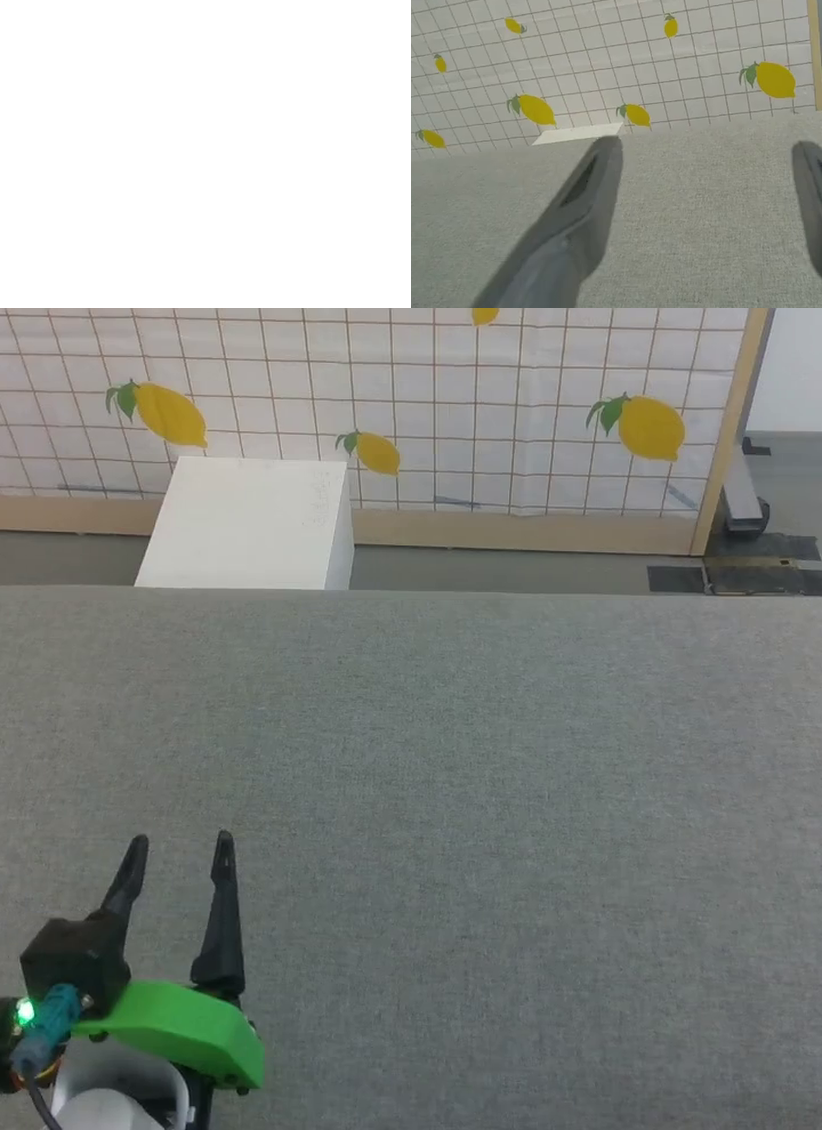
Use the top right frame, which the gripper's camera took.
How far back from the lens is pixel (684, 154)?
41.3 centimetres
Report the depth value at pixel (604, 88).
103.5 centimetres
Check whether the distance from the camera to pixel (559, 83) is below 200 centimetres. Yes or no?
yes
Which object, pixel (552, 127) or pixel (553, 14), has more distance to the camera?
pixel (552, 127)
